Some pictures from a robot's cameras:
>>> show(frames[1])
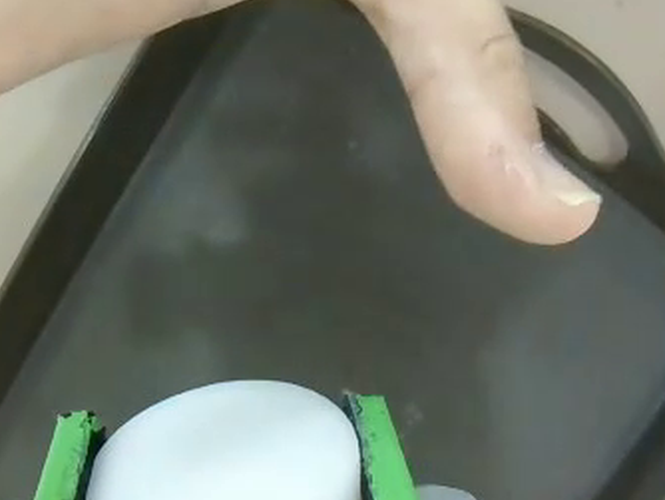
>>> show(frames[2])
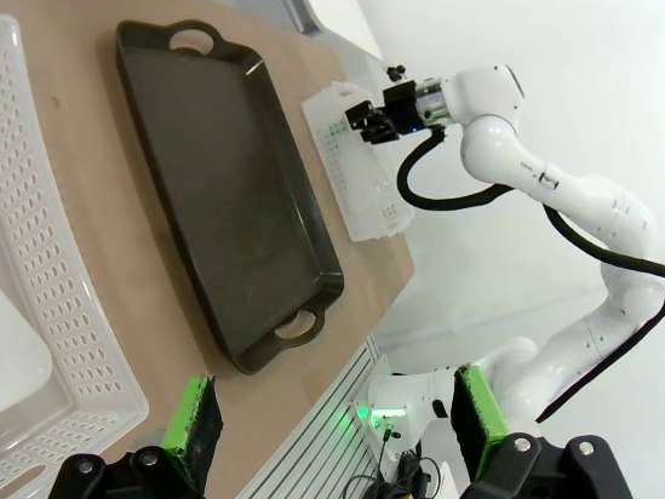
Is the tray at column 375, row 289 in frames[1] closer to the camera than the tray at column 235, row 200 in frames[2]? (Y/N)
Y

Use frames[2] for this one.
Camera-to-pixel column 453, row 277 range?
about 171.4 centimetres

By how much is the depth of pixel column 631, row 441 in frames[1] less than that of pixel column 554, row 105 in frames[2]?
104.9 centimetres

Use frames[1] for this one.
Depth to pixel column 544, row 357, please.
about 30.2 centimetres

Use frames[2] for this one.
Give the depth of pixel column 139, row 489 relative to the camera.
about 8.5 centimetres

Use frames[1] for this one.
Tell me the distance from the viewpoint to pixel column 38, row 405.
about 30.6 centimetres

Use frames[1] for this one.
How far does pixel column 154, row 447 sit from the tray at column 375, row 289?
about 17.5 centimetres

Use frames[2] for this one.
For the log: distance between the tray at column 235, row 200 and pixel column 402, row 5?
about 128.5 centimetres

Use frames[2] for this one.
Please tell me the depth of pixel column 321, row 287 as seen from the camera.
about 64.0 centimetres

